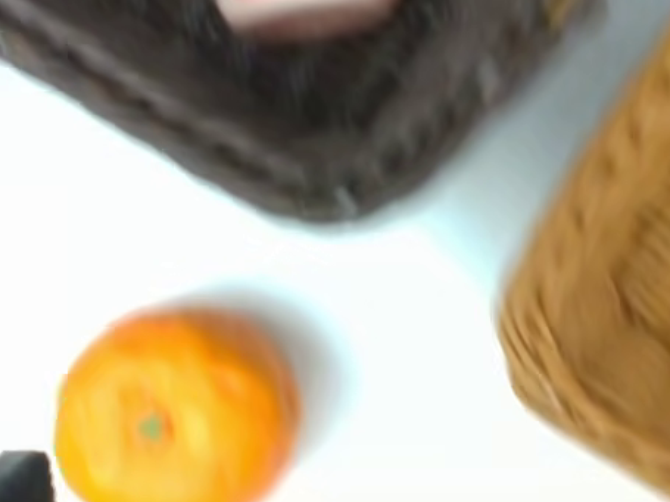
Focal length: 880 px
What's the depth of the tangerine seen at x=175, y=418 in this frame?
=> about 0.248 m
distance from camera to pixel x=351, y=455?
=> about 0.297 m
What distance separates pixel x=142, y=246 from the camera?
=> about 0.303 m
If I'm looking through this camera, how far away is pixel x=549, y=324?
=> about 0.224 m
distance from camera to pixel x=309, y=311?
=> about 0.299 m
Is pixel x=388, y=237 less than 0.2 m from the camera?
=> no
